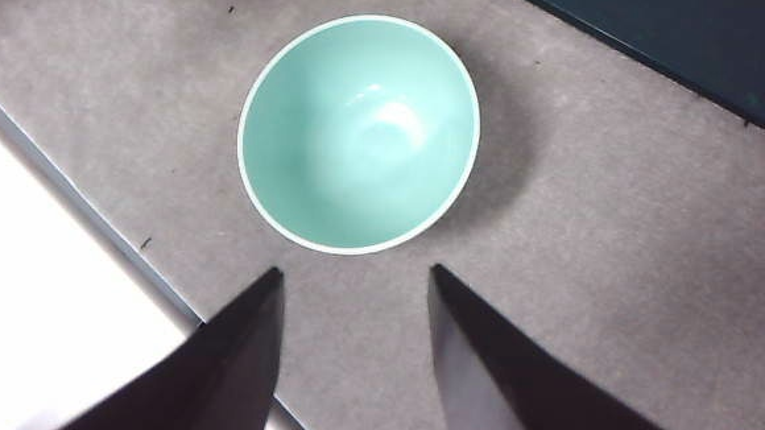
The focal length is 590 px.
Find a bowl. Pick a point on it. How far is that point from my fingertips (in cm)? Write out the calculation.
Where the fingertips would meet: at (358, 286), depth ≈ 12.3 cm
Bowl: at (359, 132), depth ≈ 34.1 cm
Forward = object depth - fingertip depth = 34.1 - 12.3 = 21.8 cm
Right of the fingertips ≈ 0.2 cm
Down from the fingertips ≈ -3.6 cm
Straight-line distance = √(forward² + right² + down²) = √(21.8² + 0.2² + (-3.6)²) = 22.1 cm
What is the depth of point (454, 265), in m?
0.306
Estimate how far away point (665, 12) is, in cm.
31.0
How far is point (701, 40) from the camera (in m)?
0.301
